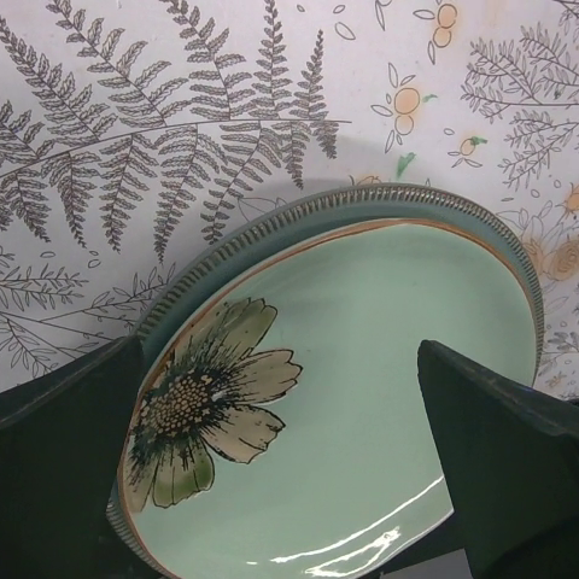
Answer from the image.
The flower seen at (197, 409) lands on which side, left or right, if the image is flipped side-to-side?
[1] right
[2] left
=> 1
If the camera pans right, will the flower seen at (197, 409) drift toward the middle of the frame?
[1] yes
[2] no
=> 2
